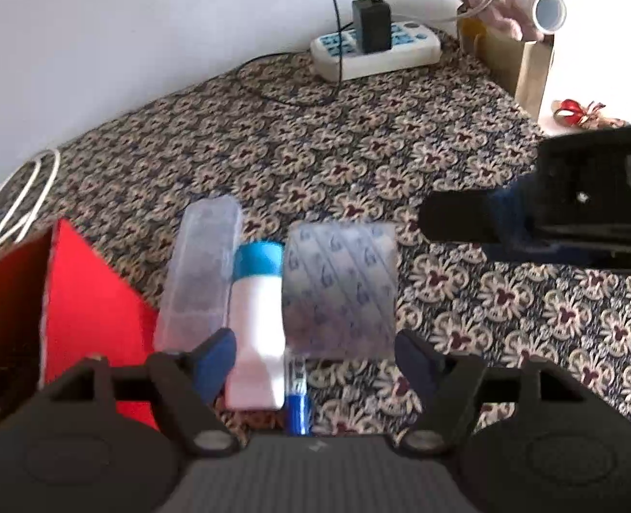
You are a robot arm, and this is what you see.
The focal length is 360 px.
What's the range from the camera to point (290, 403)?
The camera is 210 millimetres from point (290, 403).
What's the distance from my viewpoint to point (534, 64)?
Close to 343 millimetres.
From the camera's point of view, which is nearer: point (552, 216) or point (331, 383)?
Point (552, 216) is the nearer one.
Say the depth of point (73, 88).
I'd say 424 millimetres.
